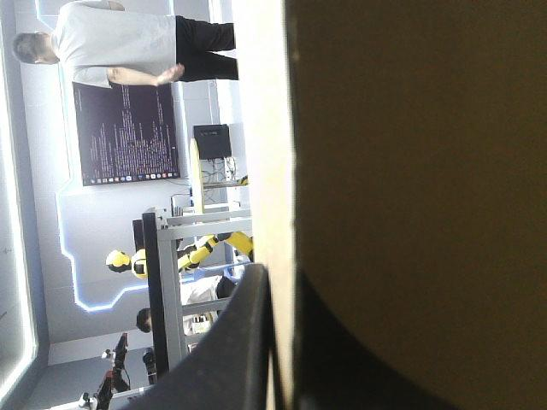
which is nearer, the surface at [83, 178] or the surface at [378, 66] The surface at [378, 66].
which is nearer, the surface at [424, 68] or the surface at [44, 289] The surface at [424, 68].
camera to the surface at [105, 125] distance pls
Measure in meters. About 3.31 m.
What's the depth of the surface at [106, 331] in this frame in meters? About 3.18 m.
Taking depth into account, what's the distance between the surface at [119, 204] and the surface at [424, 68] in meters? About 3.41 m.
Please tell me the depth of the surface at [119, 204] as seen from the camera. Measure in meters. About 3.27 m.
What's the straight distance from the surface at [44, 289] over to the surface at [105, 125] in meters? About 1.30 m.
What distance separates the surface at [83, 178] from the surface at [378, 66] in meters? About 3.45 m.
